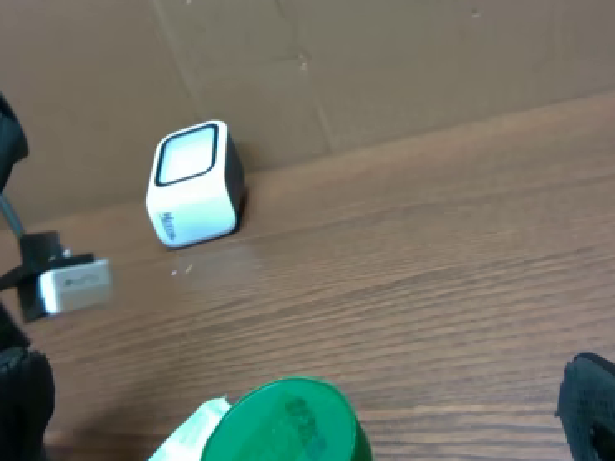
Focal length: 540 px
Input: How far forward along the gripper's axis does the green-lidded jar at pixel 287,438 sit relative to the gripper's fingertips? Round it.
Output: about 0.08 metres
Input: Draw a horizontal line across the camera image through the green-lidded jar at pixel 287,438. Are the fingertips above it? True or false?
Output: true
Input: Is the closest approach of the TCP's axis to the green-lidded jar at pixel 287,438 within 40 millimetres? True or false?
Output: false
